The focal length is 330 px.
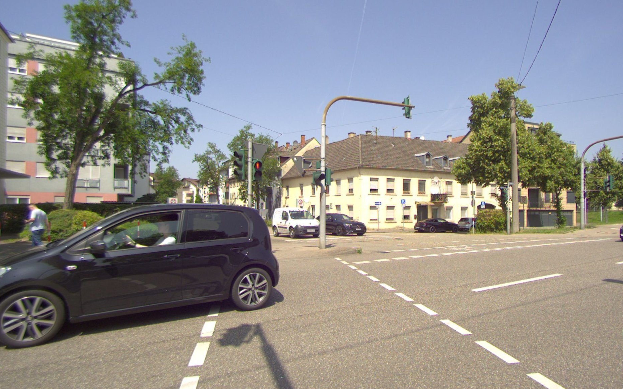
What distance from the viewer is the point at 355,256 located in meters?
9.89

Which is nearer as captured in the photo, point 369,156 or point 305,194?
point 369,156

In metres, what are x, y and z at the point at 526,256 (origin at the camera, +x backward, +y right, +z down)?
(-9.60, 6.34, 1.77)

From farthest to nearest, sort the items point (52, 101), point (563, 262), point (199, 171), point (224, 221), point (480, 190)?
point (199, 171), point (480, 190), point (52, 101), point (563, 262), point (224, 221)

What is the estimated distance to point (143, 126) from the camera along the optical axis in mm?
22328

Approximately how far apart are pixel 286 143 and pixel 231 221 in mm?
58733

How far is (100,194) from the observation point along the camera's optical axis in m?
40.9

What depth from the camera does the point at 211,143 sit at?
71.5 m

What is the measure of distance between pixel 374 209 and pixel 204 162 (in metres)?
45.2

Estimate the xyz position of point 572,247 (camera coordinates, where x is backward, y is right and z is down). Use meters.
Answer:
(-12.05, 9.68, 1.91)

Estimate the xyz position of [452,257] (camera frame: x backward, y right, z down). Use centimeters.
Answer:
(-965, 415, 179)

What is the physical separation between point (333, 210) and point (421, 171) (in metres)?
10.9

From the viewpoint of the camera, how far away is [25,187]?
3771 centimetres

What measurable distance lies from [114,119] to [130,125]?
1.25m

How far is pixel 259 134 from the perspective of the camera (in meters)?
47.7

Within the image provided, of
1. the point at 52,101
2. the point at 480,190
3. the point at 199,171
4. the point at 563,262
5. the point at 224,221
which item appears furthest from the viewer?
the point at 199,171

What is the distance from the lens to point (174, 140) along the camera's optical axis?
23.6 metres

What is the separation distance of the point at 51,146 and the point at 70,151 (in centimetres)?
166

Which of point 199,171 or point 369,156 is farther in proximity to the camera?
point 199,171

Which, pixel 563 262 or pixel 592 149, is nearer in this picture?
pixel 563 262

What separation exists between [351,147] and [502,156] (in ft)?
56.3

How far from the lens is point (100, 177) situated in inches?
1611

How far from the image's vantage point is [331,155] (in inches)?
1670
